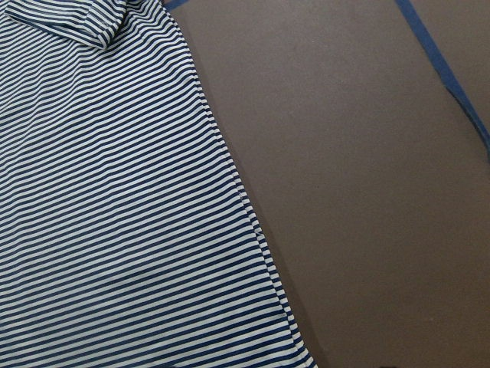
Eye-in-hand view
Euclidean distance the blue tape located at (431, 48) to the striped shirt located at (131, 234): 0.291 m
